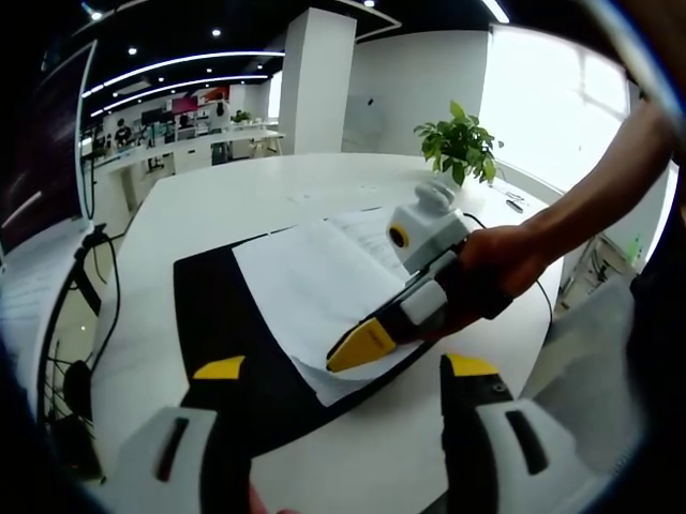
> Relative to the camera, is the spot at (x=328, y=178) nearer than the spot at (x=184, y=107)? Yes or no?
Yes.
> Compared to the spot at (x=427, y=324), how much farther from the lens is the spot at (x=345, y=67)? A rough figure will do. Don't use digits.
Two hundred two centimetres.
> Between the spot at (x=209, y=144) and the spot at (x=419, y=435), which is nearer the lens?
The spot at (x=419, y=435).
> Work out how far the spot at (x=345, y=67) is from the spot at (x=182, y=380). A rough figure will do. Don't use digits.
Three hundred thirty-three centimetres.
